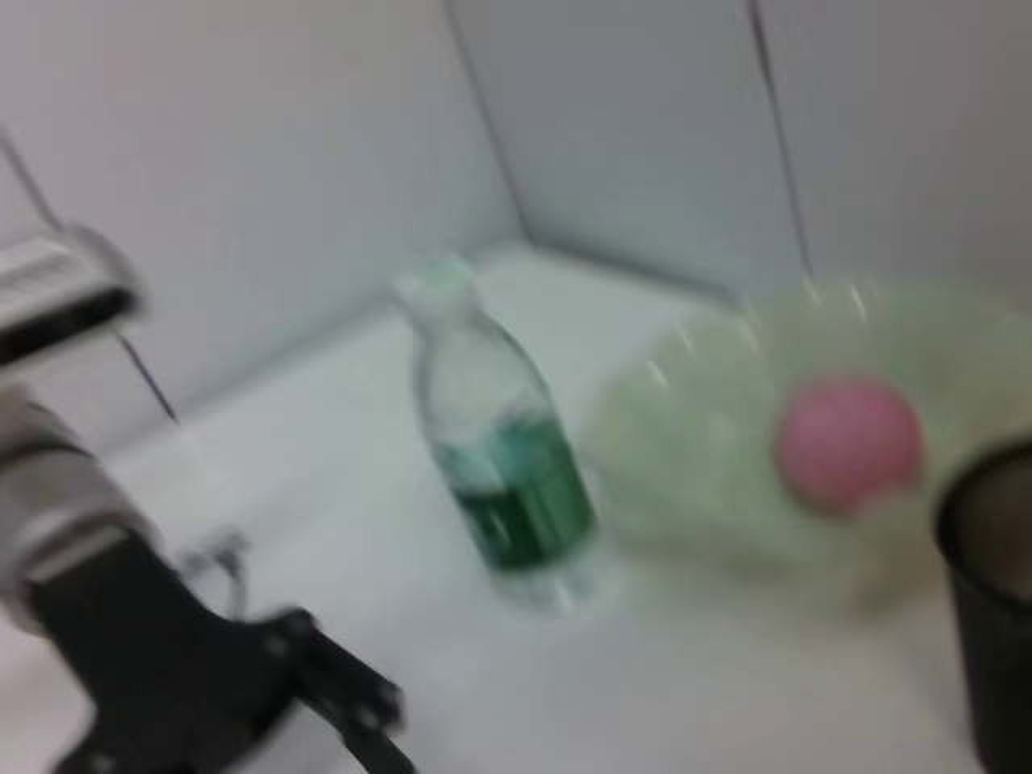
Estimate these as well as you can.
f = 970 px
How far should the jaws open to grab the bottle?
59 mm.
